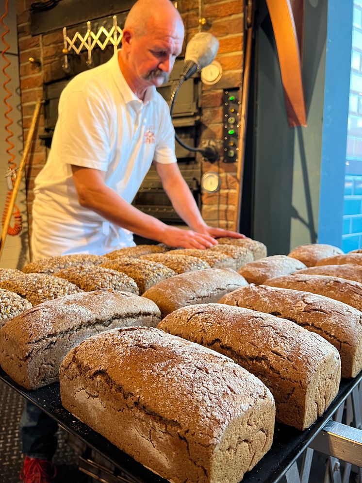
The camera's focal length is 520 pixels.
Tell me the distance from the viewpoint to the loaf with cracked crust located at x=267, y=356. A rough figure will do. 676 mm
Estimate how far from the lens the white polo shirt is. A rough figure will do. 1356 mm
